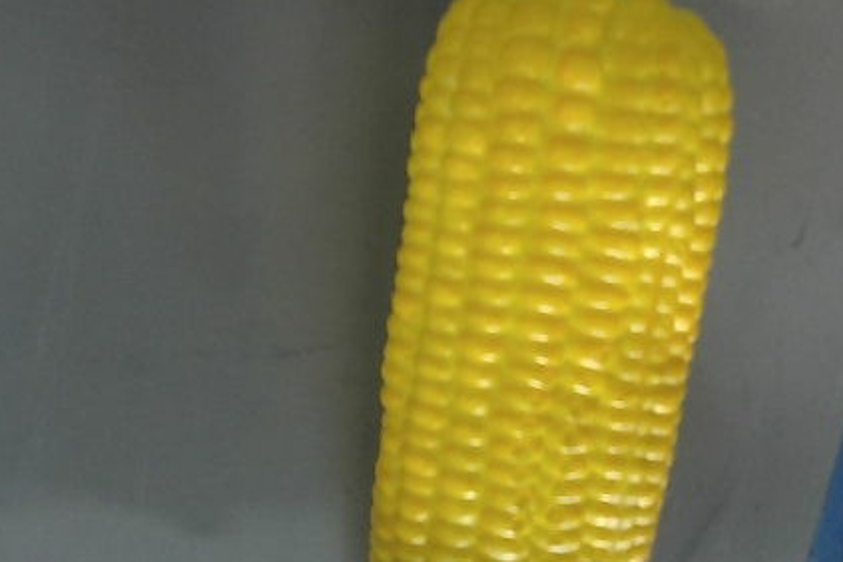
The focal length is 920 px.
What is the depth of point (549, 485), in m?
0.14
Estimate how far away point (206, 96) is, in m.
0.17
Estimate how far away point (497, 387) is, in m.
0.14
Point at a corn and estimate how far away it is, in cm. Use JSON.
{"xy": [570, 146], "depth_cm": 13.2}
